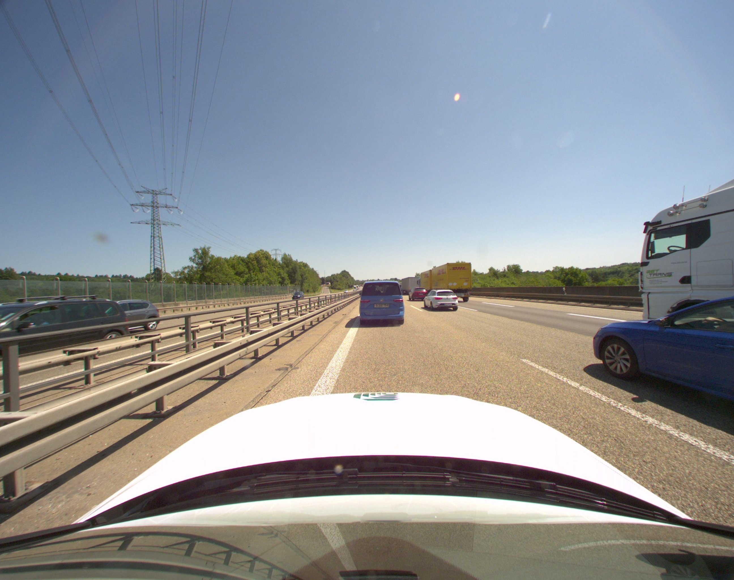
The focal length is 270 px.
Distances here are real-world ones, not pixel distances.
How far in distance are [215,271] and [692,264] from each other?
8801cm

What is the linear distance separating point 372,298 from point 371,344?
3696 millimetres

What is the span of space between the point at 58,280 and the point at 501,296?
139ft

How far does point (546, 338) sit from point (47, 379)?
11.9 metres

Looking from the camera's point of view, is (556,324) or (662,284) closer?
(662,284)

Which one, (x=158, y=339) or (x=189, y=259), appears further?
(x=189, y=259)

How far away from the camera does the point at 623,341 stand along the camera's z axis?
446cm

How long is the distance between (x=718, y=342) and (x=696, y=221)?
4752 millimetres

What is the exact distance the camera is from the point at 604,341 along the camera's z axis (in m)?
4.82

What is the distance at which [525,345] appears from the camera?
22.9 feet

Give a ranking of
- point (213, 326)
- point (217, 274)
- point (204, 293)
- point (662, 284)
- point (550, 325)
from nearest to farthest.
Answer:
point (662, 284) → point (213, 326) → point (550, 325) → point (204, 293) → point (217, 274)

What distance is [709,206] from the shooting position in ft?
19.6

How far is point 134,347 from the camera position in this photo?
5805 millimetres

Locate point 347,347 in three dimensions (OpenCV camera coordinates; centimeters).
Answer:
(-64, 151, 717)

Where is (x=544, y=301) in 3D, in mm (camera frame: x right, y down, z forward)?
(15186, 1144, 24254)

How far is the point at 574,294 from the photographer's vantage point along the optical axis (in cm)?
2286

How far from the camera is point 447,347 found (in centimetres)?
692

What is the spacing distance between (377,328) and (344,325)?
1.90 metres

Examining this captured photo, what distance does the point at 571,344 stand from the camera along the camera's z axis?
710 centimetres

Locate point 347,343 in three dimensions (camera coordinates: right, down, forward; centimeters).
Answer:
(-70, 153, 778)

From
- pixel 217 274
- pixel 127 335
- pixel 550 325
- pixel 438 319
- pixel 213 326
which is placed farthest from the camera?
pixel 217 274

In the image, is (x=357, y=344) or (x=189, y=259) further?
(x=189, y=259)

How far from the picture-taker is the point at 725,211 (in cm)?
566
